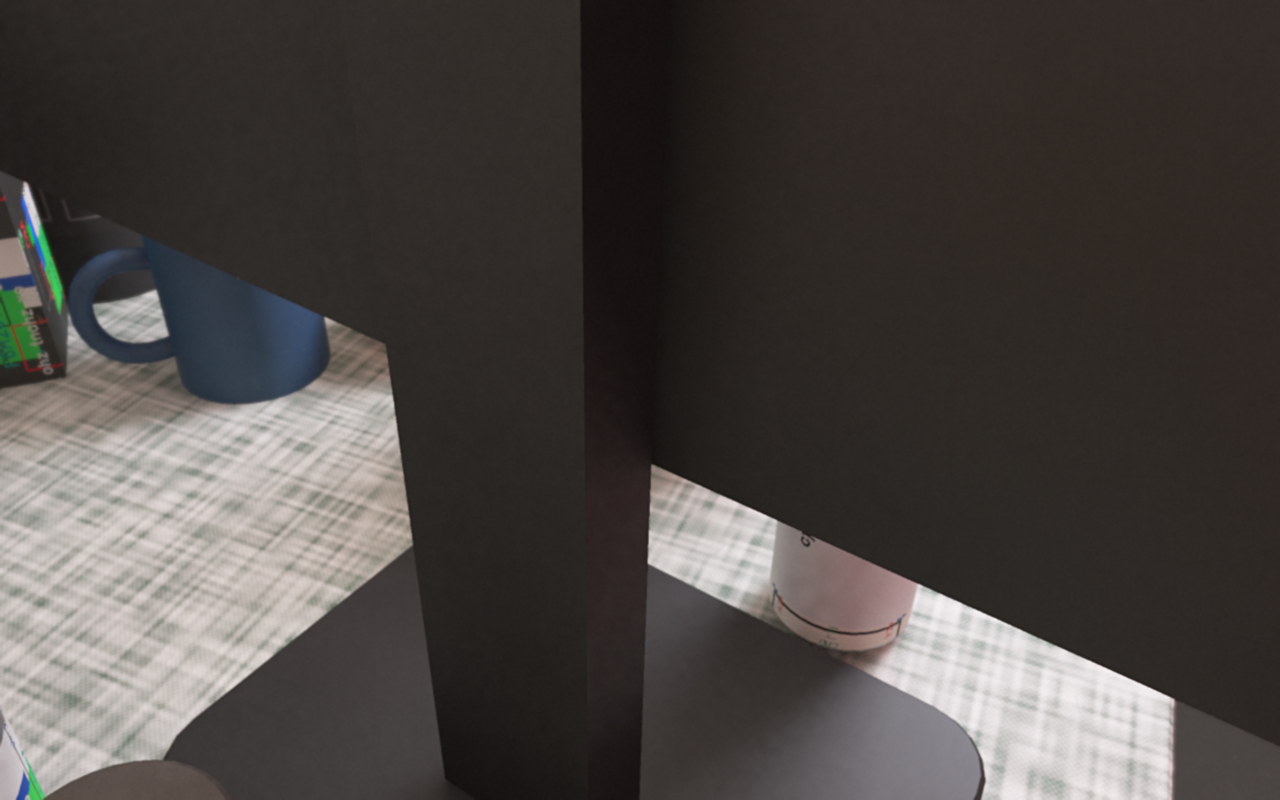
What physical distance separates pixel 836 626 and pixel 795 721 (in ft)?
0.13

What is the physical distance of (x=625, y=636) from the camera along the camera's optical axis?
0.27 meters

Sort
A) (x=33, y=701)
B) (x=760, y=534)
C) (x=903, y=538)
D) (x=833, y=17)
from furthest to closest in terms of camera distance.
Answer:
(x=760, y=534) → (x=33, y=701) → (x=903, y=538) → (x=833, y=17)

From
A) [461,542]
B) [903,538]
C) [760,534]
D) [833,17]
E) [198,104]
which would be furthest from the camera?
[760,534]

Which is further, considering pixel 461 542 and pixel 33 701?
pixel 33 701

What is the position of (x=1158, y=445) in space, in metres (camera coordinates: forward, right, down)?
(0.176, 0.084, 0.007)

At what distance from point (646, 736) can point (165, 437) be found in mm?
268

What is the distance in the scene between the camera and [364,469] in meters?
0.47

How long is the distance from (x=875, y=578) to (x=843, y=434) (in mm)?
165

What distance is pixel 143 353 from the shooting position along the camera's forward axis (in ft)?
1.63

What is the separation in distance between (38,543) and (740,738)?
284 millimetres

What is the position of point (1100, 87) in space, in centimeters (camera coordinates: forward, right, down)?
(15.5, 6.6, -4.4)

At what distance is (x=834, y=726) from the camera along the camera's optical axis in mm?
351

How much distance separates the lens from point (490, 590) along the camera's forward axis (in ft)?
0.87

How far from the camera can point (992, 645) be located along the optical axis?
0.39 meters

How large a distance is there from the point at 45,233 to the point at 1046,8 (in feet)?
1.75

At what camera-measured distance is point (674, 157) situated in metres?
0.20

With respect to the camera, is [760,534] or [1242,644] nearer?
[1242,644]

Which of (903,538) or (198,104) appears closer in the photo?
(903,538)

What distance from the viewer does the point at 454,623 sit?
0.927 ft

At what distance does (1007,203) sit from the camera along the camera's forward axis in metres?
0.17

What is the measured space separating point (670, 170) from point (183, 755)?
0.25m

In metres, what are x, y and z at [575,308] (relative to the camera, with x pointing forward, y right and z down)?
(0.200, -0.012, -0.017)
